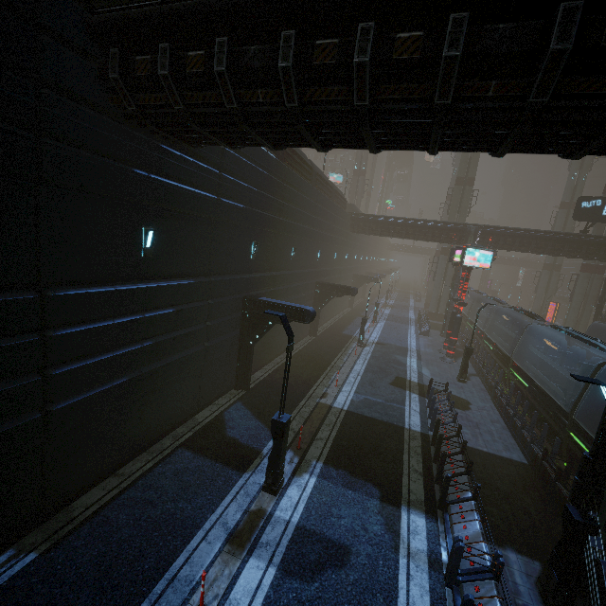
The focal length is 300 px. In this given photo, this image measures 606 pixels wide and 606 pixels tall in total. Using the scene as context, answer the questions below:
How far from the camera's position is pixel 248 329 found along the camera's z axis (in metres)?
14.9

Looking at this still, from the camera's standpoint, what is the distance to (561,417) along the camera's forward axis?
13.7 metres

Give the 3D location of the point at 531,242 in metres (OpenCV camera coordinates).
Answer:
(22.03, -5.79, 29.19)

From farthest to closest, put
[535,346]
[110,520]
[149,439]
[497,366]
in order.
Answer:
[497,366], [535,346], [149,439], [110,520]

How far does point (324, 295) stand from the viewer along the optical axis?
85.2ft

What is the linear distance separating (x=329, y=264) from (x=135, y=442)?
23.2 metres

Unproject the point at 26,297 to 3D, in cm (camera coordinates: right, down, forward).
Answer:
(-578, -11, 633)

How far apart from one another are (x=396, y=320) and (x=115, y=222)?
3575 cm

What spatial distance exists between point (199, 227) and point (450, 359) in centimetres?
2232

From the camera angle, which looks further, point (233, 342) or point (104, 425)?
point (233, 342)

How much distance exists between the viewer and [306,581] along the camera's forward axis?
7.10m

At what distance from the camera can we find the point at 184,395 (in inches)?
482

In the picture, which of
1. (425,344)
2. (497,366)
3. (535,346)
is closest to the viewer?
(535,346)

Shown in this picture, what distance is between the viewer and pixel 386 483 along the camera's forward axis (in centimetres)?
1055

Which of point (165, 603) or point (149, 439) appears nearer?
point (165, 603)

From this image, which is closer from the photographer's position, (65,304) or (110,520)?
(65,304)

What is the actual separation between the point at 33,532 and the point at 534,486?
52.1ft

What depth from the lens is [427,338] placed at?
31938 millimetres

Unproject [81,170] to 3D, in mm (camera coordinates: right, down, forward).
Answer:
(-5031, -3006, 6895)

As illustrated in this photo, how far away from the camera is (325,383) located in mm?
17891

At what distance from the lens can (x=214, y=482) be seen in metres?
9.60

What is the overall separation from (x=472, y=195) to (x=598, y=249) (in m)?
15.6

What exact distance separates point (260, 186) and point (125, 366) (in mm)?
9839
